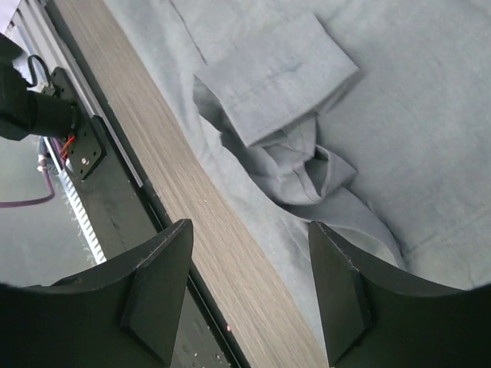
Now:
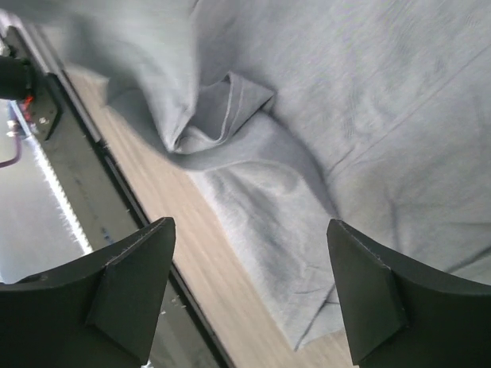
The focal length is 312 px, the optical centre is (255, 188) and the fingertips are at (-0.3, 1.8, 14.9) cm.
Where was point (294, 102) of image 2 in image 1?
[375, 182]
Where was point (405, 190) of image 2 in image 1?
[488, 273]
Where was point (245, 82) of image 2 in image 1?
[337, 156]
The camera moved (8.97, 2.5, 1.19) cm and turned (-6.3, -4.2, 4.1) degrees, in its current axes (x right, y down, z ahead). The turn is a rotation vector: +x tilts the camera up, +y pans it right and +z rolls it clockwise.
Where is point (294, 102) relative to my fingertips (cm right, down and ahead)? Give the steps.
Match in image 1: (375, 182)
Lens distortion: small
Without the rotation = (375, 182) rotated by (6.3, 4.2, -4.1) degrees = (401, 137)
Disparity in x = 401 - 294 = 107 px
Pixels from centre = 401 - 255 = 146 px
Depth = (focal length * move right - pixels from centre * move ahead) / disparity = (312 * 8.97 - 146 * 1.19) / 107 = (2798.64 - 173.74) / 107 = 2624.9 / 107 = 24.5 cm
Right of the camera = (x - centre x) * depth / focal length = (294 - 255) * 24.5 / 312 = 3.1 cm
Down from the camera = (y - centre y) * depth / focal length = (102 - 188) * 24.5 / 312 = -6.8 cm
Offset = (right, down, depth) - fingertips = (3.1, -6.8, 24.5) - (-0.3, 1.8, 14.9) = (3.4, -8.6, 9.6) cm
If I closed now, would that point be between the fingertips? no
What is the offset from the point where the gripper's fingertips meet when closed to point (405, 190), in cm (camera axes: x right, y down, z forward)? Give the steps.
Match in image 1: (488, 273)
Lens distortion: small
Without the rotation = (488, 273) rotated by (6.3, 4.2, -4.1) degrees = (525, 223)
Disparity in x = 525 - 405 = 120 px
Pixels from centre = 525 - 255 = 270 px
Depth = (focal length * move right - pixels from centre * move ahead) / disparity = (312 * 8.97 - 270 * 1.19) / 120 = (2798.64 - 321.3) / 120 = 2477.34 / 120 = 20.6 cm
Right of the camera = (x - centre x) * depth / focal length = (405 - 255) * 20.6 / 312 = 9.9 cm
Down from the camera = (y - centre y) * depth / focal length = (190 - 188) * 20.6 / 312 = 0.1 cm
Offset = (right, down, depth) - fingertips = (9.9, 0.1, 20.6) - (-0.3, 1.8, 14.9) = (10.2, -1.7, 5.7) cm
If I closed now, would that point be between the fingertips? no
